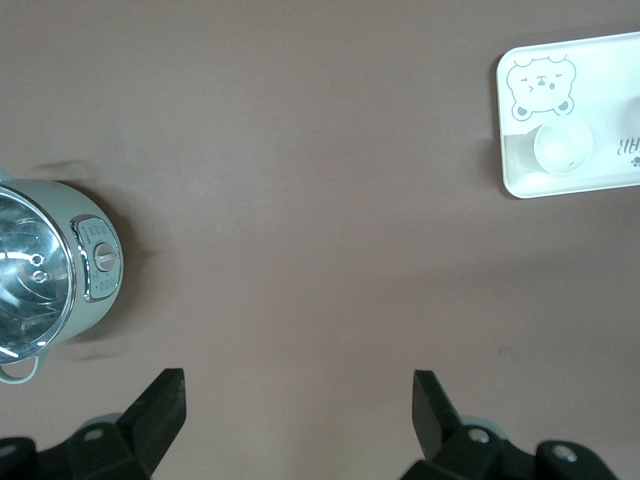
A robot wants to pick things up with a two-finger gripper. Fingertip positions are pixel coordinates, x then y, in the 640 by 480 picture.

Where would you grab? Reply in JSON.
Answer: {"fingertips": [[551, 182], [553, 117]]}

